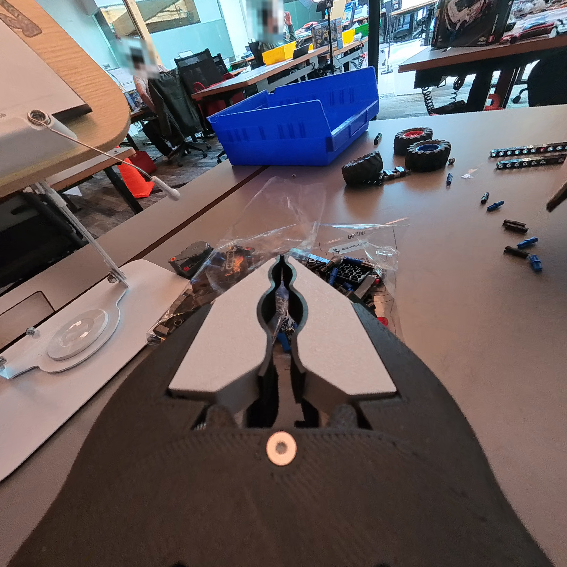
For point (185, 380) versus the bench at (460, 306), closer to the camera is point (185, 380).
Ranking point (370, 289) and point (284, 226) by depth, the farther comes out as point (284, 226).
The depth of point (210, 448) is 0.05 m.
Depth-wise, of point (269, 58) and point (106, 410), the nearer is point (106, 410).
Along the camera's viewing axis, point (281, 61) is 2.37 m out.
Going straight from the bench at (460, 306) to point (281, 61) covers 3.12 m.
